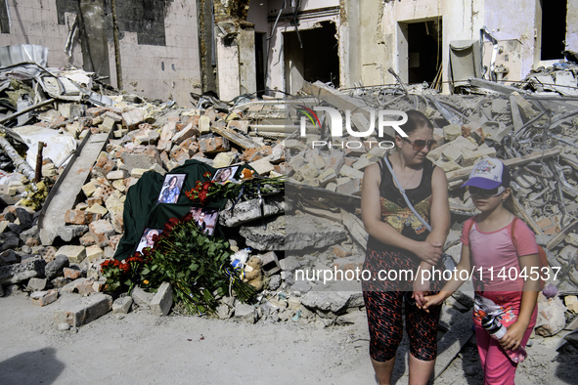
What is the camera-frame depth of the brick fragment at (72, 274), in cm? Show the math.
Opposite edges: (63, 271), (81, 275)
True size parallel to the image plane ≈ 23.4 cm
Size in pixels = √((81 − 63)² + (275 − 271)²) = 18 px
Focal length ≈ 450 px
Distance from the camera = focal length × true size ÷ size in pixels = 450 × 23.4 ÷ 18 = 585.0 cm
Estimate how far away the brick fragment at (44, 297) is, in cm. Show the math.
Opposite edges: (30, 297), (58, 293)
True size parallel to the image plane ≈ 33.4 cm
Size in pixels = √((58 − 30)² + (297 − 293)²) = 28 px
Distance from the camera = focal length × true size ÷ size in pixels = 450 × 33.4 ÷ 28 = 536.8 cm
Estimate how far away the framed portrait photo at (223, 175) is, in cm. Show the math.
Opposite edges: (212, 181), (238, 166)
True size parallel to the image plane ≈ 40.8 cm
Size in pixels = √((238 − 212)² + (181 − 166)²) = 30 px
Distance from the camera = focal length × true size ÷ size in pixels = 450 × 40.8 ÷ 30 = 612.0 cm
